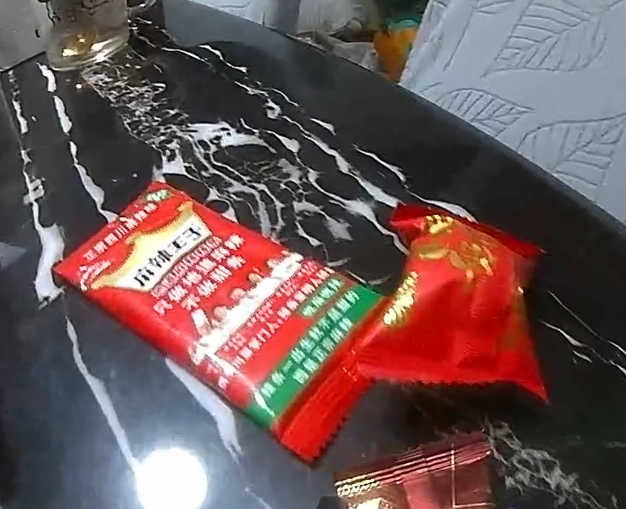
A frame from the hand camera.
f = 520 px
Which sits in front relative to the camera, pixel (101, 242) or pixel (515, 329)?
Pixel (515, 329).

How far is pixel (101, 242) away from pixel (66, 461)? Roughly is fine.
9 centimeters.

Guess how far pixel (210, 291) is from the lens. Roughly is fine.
16 centimeters.

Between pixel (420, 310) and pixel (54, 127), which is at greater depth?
Pixel (54, 127).

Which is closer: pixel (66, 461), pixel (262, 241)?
Pixel (66, 461).

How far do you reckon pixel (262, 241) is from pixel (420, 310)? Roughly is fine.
7 centimeters.

